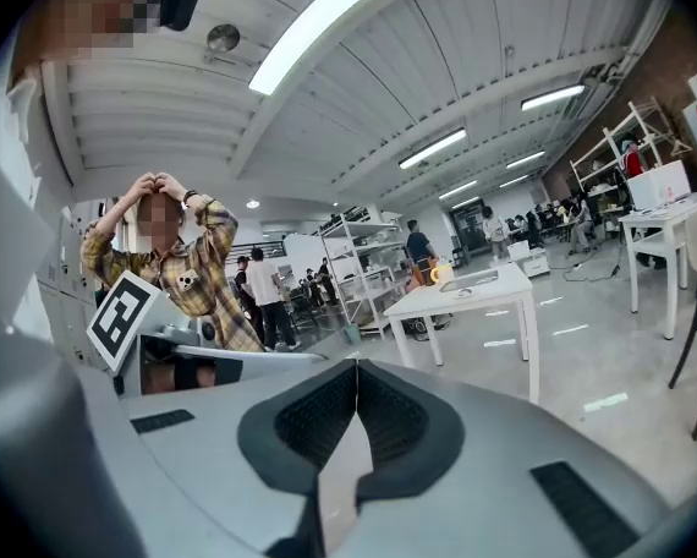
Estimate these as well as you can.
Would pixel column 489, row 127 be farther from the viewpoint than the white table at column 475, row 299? yes
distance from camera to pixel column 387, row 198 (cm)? The camera sees pixel column 387, row 198 at a depth of 477 cm.
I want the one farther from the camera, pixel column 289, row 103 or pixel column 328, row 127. Seen from the camera, of pixel column 289, row 103 and pixel column 328, row 127 the further one is pixel column 328, row 127.
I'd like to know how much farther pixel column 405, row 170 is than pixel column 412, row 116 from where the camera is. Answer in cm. The distance from the camera to pixel column 405, row 170 minus the distance to pixel column 412, row 116 comes out to 166 cm.
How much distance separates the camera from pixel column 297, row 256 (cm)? Measured from the camera, pixel column 297, row 256 is 674 cm away.
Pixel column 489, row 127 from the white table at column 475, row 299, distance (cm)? The 3D distance between pixel column 489, row 127 and the white table at column 475, row 299 comes to 398 cm.
